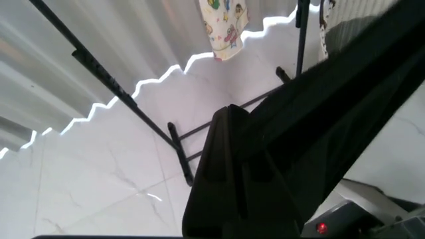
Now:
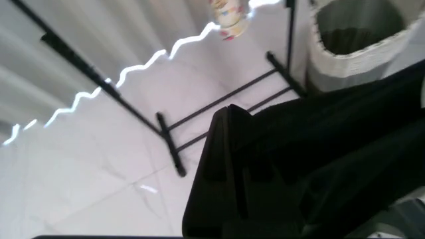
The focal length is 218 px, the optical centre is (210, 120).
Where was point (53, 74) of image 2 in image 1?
[74, 83]
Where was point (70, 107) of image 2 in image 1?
[86, 116]
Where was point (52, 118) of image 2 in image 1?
[69, 126]
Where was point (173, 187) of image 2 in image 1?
[181, 195]
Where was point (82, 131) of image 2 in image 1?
[97, 139]
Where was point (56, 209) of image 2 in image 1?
[67, 213]
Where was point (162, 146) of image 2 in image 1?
[173, 155]
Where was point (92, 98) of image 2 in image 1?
[108, 108]
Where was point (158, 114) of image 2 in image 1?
[169, 124]
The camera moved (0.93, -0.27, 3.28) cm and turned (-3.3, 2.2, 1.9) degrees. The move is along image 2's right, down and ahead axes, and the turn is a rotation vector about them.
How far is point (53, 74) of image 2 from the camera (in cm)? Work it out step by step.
Match in image 1: (74, 83)
Lens distortion: small
Corrected for the turn = (74, 83) rotated by (3.3, -2.2, -1.9) degrees = (59, 74)
Shift in x = 59 - 53 = 6 px, too small to triangulate
Depth by eye ≈ 122.1 cm
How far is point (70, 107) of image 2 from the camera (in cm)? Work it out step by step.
Match in image 1: (86, 116)
Lens distortion: small
Corrected for the turn = (86, 116) rotated by (3.3, -2.2, -1.9) degrees = (74, 108)
Shift in x = 74 - 70 = 4 px, too small to triangulate
Depth by eye ≈ 140.7 cm
